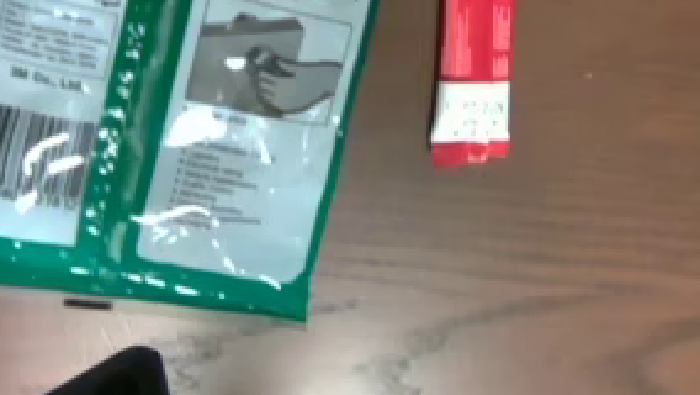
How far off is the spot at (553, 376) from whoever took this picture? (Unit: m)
0.363m
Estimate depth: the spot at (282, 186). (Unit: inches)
12.0in
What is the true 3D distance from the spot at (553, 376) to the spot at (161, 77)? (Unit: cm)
21.2cm
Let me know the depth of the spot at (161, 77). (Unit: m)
0.285m
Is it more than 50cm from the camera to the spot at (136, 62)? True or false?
false
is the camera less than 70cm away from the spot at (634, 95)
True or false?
true
